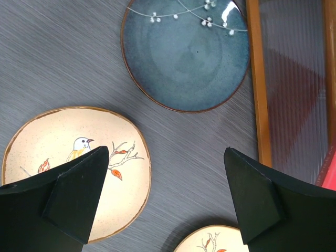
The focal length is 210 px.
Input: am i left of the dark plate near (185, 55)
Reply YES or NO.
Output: YES
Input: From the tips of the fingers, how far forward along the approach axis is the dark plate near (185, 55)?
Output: roughly 21.9 centimeters
